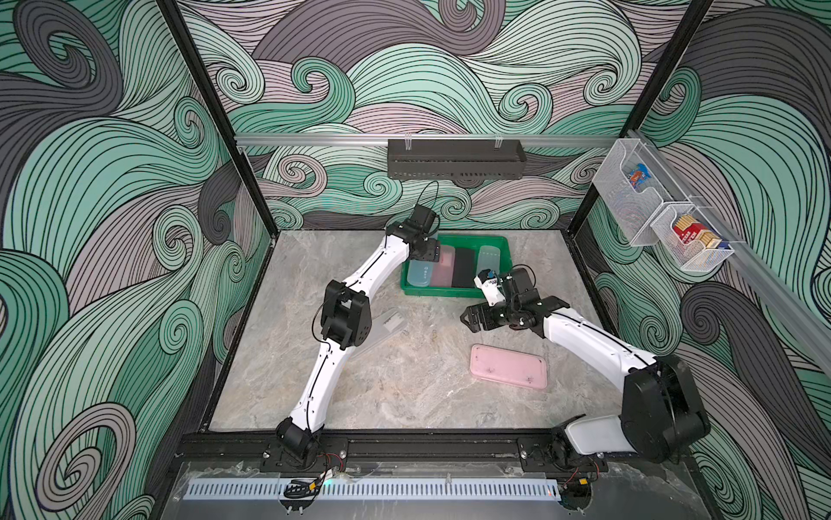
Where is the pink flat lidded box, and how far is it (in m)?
(526, 370), 0.855 m
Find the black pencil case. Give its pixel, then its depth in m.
(463, 267), 1.106 m
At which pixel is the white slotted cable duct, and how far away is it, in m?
(530, 489), 0.711 m
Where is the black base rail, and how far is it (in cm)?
(342, 454), 74.3 cm
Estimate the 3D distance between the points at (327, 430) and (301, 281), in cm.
49.0
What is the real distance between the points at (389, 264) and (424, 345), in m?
0.35
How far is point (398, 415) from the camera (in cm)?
81.1
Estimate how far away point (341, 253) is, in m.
1.18
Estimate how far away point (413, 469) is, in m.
0.74
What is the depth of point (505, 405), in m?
0.82
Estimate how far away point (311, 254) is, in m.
1.17
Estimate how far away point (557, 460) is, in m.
0.68
